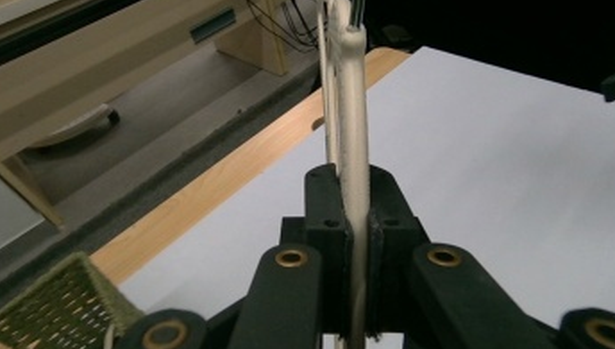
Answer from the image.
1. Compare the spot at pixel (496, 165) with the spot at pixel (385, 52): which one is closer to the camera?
The spot at pixel (496, 165)
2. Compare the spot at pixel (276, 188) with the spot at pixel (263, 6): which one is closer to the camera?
The spot at pixel (276, 188)
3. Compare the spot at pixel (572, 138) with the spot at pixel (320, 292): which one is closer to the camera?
The spot at pixel (320, 292)
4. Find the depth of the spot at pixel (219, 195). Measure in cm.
54.9 centimetres
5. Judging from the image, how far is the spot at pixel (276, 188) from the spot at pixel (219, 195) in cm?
9.1 centimetres
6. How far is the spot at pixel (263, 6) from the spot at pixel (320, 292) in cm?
167.4 centimetres
